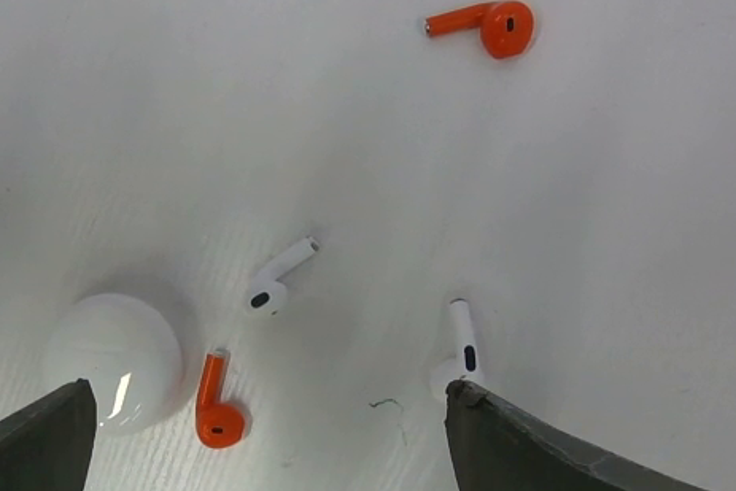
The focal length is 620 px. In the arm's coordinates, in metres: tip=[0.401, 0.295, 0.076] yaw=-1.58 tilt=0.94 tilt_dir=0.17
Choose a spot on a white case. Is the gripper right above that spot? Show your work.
White case: at (115, 361)
Going straight down, the gripper lands at: (312, 377)
Offset right in the picture: about -0.062 m
Offset up in the picture: about 0.006 m
Picture right, in the arm's axes = (cos(yaw), sin(yaw)) = (cos(-1.58), sin(-1.58)) = (-0.009, -1.000)
Picture up, in the arm's axes = (-sin(yaw), cos(yaw)) = (1.000, -0.009)
Move = offset right * picture right + offset up * picture up = -0.062 * (-0.009, -1.000) + 0.006 * (1.000, -0.009) = (0.007, 0.062) m
Goal = tip + move = (0.401, 0.295) + (0.007, 0.062) = (0.408, 0.357) m
Length of the move = sqrt(0.007^2 + 0.062^2) = 0.062 m
Lined up (within 0.02 m)? 0.062 >= 0.02, so no
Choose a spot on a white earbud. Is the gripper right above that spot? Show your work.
White earbud: at (275, 272)
Going straight down, the gripper lands at: (312, 377)
Offset right in the picture: about -0.011 m
Offset up in the picture: about 0.036 m
Picture right, in the arm's axes = (cos(yaw), sin(yaw)) = (cos(-1.58), sin(-1.58)) = (-0.009, -1.000)
Picture up, in the arm's axes = (-sin(yaw), cos(yaw)) = (1.000, -0.009)
Move = offset right * picture right + offset up * picture up = -0.011 * (-0.009, -1.000) + 0.036 * (1.000, -0.009) = (0.036, 0.011) m
Goal = tip + move = (0.401, 0.295) + (0.036, 0.011) = (0.437, 0.306) m
Length of the move = sqrt(0.036^2 + 0.011^2) = 0.038 m
Lined up (within 0.02 m)? 0.038 >= 0.02, so no
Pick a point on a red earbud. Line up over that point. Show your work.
Red earbud: at (218, 404)
Going straight down, the gripper lands at: (312, 377)
Offset right in the picture: about -0.031 m
Offset up in the picture: about -0.009 m
Picture right, in the arm's axes = (cos(yaw), sin(yaw)) = (cos(-1.58), sin(-1.58)) = (-0.009, -1.000)
Picture up, in the arm's axes = (-sin(yaw), cos(yaw)) = (1.000, -0.009)
Move = offset right * picture right + offset up * picture up = -0.031 * (-0.009, -1.000) + (-0.009) * (1.000, -0.009) = (-0.009, 0.031) m
Goal = tip + move = (0.401, 0.295) + (-0.009, 0.031) = (0.392, 0.326) m
Length of the move = sqrt((-0.009)^2 + 0.031^2) = 0.032 m
Lined up to begin with (within 0.02 m)? 0.032 >= 0.02, so no
